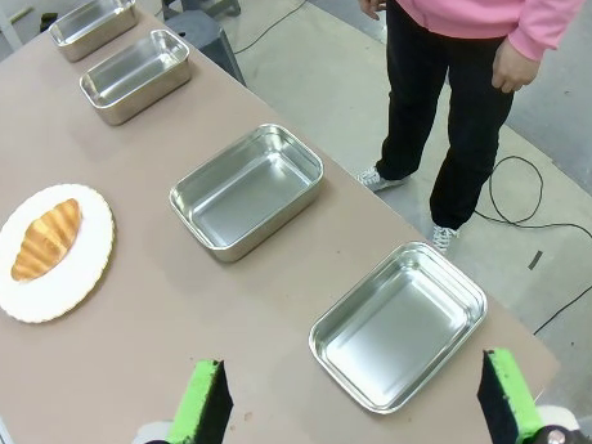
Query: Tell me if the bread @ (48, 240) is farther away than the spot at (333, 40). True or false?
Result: False.
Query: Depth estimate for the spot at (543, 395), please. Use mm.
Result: 1268 mm.
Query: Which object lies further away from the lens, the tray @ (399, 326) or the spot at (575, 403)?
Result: The spot at (575, 403).
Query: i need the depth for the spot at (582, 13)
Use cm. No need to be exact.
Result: 225 cm.
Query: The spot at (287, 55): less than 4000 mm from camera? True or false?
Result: True.
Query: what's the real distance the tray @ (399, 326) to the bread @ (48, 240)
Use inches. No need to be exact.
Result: 19 in.
